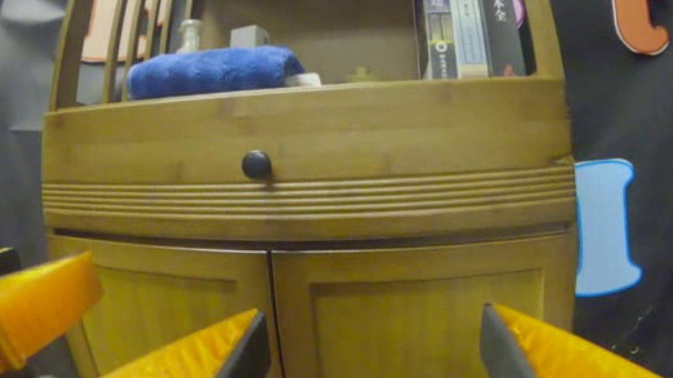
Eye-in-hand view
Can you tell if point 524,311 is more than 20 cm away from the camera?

yes

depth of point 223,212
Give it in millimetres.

338 mm

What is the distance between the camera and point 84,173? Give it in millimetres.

356 mm

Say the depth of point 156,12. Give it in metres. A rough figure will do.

0.60 m

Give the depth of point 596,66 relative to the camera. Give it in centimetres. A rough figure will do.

67 cm

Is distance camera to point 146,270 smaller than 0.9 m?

yes

